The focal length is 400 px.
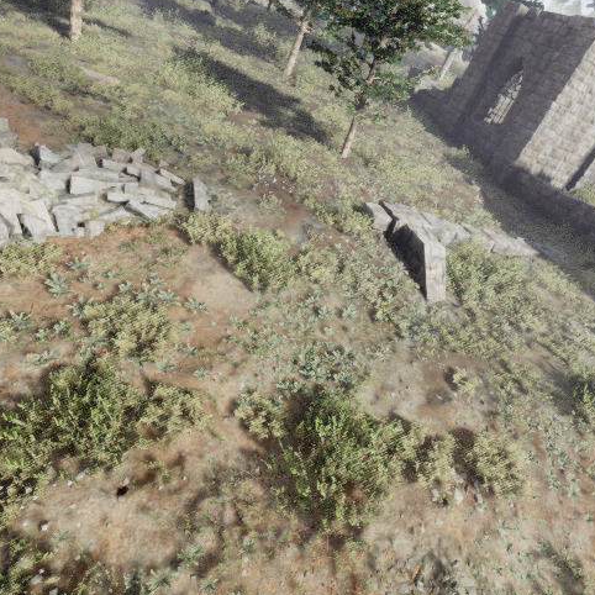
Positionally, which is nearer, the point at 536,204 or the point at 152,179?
the point at 152,179

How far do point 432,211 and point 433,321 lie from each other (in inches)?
223

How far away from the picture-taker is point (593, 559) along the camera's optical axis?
567cm

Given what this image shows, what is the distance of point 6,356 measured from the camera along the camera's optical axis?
5605 mm

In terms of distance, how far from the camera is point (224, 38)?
944 inches

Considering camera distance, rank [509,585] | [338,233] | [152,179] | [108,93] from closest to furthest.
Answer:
[509,585] → [152,179] → [338,233] → [108,93]

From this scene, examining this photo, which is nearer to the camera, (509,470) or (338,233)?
(509,470)

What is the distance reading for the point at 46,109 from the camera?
34.6ft

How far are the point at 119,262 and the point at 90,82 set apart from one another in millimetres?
8477

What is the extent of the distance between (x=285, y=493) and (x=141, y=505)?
182 cm

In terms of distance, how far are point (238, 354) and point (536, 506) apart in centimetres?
543

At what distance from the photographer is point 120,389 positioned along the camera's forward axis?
18.0ft

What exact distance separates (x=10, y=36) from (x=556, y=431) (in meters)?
19.1

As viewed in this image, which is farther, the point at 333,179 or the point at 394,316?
the point at 333,179

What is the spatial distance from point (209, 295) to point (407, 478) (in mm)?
4600

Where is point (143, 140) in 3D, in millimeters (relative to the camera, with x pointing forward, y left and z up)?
(11166, 4209, 4335)

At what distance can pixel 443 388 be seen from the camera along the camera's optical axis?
769 cm

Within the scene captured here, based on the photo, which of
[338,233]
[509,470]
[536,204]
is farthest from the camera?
[536,204]

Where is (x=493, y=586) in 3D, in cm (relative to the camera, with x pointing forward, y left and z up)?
(507, -260, -384)

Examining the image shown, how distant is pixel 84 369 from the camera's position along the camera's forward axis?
5.72 m

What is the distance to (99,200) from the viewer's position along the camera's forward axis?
8311mm

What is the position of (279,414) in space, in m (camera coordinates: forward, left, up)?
(6.15, 0.27, -1.82)

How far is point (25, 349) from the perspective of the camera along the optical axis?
18.8ft
